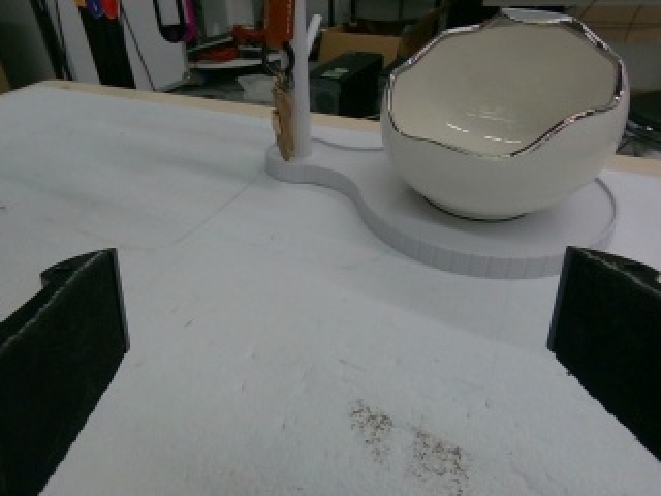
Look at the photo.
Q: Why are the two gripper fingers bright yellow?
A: They aren't yellow, both gripper fingers are black.
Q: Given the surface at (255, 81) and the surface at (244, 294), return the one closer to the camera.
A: The surface at (244, 294).
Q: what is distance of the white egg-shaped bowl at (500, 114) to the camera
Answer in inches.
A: Approx. 12.7 inches.
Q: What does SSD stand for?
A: Solid-state drive
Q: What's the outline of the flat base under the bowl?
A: It's wide and rounded under the bowl, curving in to a narrower rounded end by the post.
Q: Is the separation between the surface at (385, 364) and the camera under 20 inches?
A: Yes.
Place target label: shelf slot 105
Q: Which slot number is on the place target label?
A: Slot 105
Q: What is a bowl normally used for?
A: It's normally used for holding or serving food.
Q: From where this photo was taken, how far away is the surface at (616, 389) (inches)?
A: Approx. 3.2 inches.
